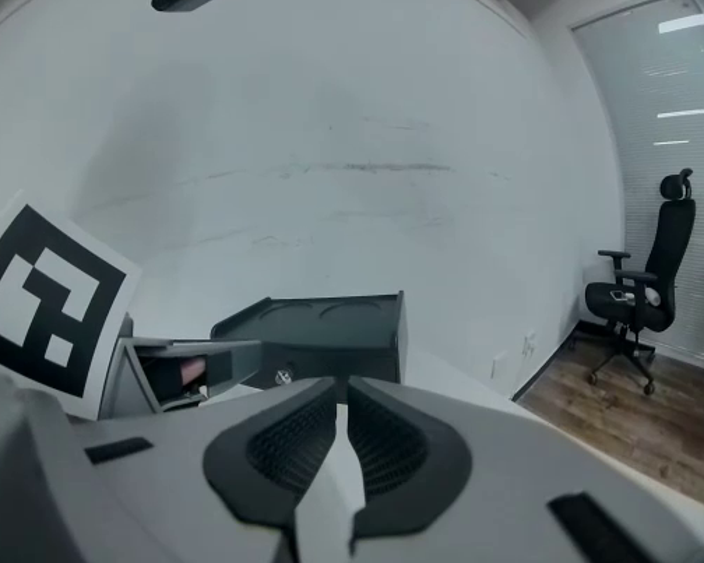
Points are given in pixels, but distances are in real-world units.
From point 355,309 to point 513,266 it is 0.69 metres.
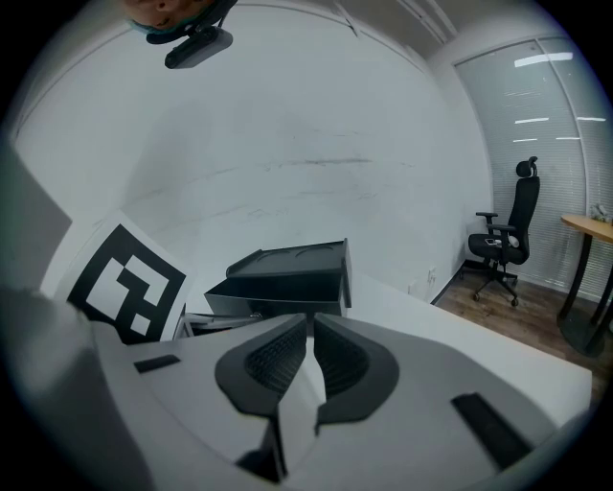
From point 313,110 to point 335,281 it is 0.52 metres.
